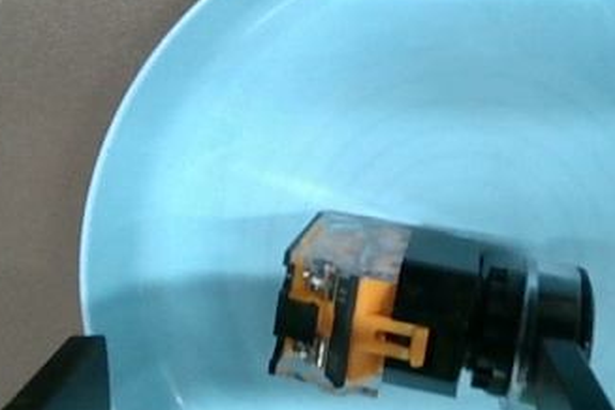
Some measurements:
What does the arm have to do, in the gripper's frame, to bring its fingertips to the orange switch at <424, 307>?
It's 2.2 cm to the right, 1.9 cm up and 0.6 cm back.

